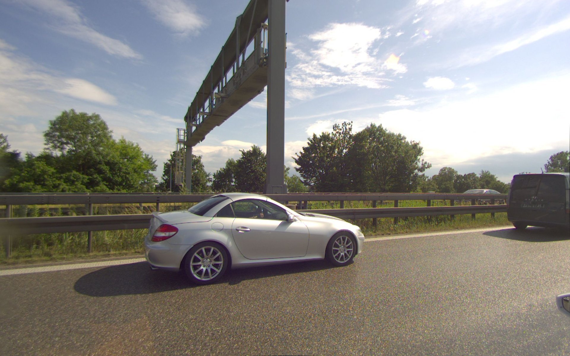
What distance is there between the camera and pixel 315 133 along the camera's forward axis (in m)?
39.2

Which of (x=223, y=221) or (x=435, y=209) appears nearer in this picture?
(x=223, y=221)

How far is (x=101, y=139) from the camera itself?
28896 millimetres

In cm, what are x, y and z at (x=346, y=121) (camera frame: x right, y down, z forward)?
(859, -825, 4250)

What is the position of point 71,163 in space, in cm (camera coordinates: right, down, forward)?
(-2073, -154, 2804)

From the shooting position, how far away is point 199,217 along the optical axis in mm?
4256

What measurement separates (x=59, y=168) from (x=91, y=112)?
6743mm

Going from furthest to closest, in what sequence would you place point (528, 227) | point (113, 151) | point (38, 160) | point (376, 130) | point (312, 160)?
point (376, 130)
point (312, 160)
point (113, 151)
point (38, 160)
point (528, 227)

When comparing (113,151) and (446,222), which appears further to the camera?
(113,151)

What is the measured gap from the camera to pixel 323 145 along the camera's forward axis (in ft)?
123

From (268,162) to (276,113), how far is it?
4.97 ft

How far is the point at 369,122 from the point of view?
40.7 metres

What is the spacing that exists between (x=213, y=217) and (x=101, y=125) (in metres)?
31.4

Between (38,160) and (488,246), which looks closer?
(488,246)

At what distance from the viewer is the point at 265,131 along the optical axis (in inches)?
358

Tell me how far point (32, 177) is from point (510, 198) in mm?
33252

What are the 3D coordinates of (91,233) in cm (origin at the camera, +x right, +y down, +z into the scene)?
(-457, 120, 682)

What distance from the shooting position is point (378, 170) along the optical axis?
156ft

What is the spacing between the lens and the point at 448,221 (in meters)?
10.7

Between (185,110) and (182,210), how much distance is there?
2325 cm

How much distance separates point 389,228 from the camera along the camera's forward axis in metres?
9.27

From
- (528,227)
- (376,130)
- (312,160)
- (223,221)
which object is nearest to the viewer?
(223,221)

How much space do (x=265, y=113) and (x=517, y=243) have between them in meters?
7.62
